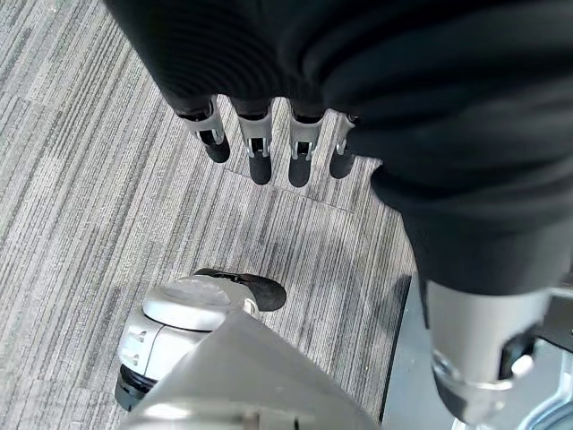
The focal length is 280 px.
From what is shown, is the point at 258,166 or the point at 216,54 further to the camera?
the point at 258,166

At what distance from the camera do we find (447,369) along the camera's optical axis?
8.3 centimetres

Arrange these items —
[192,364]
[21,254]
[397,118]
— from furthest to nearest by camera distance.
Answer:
[21,254], [192,364], [397,118]

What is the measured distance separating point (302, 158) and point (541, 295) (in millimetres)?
129

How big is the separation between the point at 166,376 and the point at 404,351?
0.50m

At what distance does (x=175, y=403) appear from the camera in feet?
0.41

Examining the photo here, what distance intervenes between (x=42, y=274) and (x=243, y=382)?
1.726ft

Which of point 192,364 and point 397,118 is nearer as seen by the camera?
point 397,118

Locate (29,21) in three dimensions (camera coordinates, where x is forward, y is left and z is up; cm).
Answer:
(51.1, 49.5, 39.7)

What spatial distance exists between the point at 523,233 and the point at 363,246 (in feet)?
1.82

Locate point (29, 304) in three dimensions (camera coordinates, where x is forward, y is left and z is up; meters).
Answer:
(0.466, 0.440, -0.121)

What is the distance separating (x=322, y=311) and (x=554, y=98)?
55.1 cm

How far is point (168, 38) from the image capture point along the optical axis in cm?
6.2

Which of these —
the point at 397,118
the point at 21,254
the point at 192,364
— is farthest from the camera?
the point at 21,254

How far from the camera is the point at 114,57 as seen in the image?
0.54m

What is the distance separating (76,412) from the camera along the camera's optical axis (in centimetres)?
45.8

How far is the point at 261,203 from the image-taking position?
55.9 centimetres

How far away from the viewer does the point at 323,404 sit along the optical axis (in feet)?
0.45

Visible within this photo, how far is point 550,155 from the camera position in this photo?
0.04 metres

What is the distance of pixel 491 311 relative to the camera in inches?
2.54

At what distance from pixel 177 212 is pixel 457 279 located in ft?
1.76

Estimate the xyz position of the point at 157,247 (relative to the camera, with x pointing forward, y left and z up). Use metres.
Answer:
(0.522, 0.252, -0.030)

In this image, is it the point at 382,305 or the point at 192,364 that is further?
the point at 382,305
